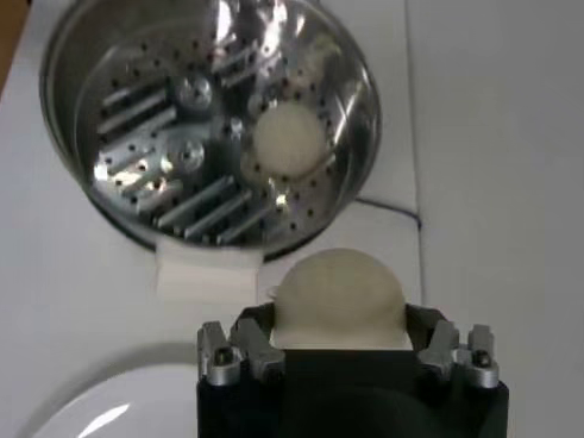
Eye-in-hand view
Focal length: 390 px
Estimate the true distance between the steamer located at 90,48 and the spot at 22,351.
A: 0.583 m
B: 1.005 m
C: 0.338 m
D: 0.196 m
C
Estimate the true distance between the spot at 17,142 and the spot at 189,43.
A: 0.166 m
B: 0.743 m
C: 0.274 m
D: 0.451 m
C
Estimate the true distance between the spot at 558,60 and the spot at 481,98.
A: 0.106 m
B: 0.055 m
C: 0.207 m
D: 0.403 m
A
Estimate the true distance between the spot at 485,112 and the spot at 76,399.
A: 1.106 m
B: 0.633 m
B
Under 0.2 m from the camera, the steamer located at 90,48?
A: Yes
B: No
B
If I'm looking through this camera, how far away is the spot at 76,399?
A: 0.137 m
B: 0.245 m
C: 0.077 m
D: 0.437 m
D
